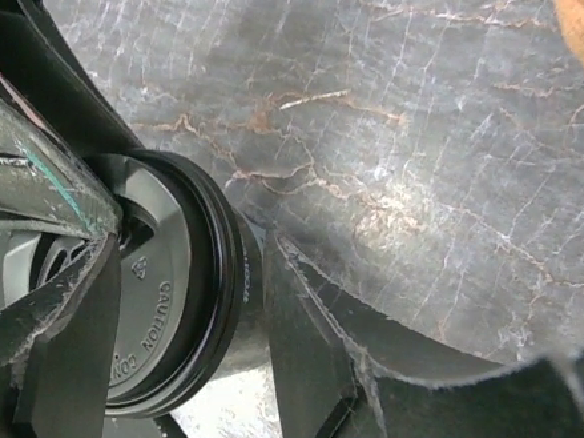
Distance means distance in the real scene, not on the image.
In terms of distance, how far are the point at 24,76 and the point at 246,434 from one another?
179 mm

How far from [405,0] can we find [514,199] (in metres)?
0.100

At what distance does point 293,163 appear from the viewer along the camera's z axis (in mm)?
272

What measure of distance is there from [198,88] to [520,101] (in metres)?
0.153

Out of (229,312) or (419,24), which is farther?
(419,24)

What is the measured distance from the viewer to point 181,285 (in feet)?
0.535

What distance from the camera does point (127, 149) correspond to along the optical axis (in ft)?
0.660

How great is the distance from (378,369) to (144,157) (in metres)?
0.132

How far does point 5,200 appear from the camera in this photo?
0.578 feet

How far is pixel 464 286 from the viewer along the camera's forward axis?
236 mm

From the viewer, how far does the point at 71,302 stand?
0.095 meters

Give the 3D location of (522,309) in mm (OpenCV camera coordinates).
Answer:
(82, 32, 228)

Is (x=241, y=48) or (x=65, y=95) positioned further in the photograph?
(x=241, y=48)

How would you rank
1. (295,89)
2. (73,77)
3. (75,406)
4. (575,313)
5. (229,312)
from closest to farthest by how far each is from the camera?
1. (75,406)
2. (229,312)
3. (73,77)
4. (575,313)
5. (295,89)

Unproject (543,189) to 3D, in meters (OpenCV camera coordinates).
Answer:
(0.092, -0.012, 0.231)

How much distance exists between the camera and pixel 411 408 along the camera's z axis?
4.9 centimetres

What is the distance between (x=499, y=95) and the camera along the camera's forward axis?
0.794 feet

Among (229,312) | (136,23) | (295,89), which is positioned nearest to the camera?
(229,312)

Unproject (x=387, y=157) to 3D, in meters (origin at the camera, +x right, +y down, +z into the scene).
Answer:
(0.040, -0.027, 0.256)

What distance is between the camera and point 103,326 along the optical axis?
0.337 ft

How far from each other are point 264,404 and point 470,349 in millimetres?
90

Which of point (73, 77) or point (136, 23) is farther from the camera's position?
point (136, 23)
